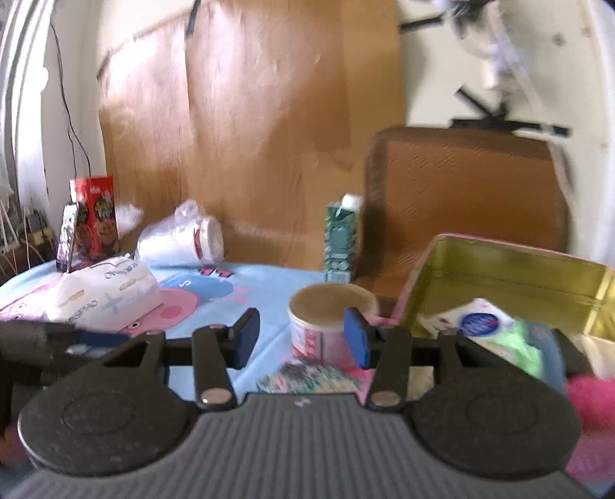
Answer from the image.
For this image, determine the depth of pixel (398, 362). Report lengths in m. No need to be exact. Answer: Around 0.07 metres.
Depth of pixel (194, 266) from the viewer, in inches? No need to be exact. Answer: Around 19 inches.
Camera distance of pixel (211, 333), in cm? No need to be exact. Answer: Around 9 centimetres.
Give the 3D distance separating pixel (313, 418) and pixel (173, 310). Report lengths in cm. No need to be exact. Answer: Around 35 centimetres.
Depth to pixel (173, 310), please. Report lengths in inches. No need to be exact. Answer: Around 14 inches.
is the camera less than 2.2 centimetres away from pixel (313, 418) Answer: No.
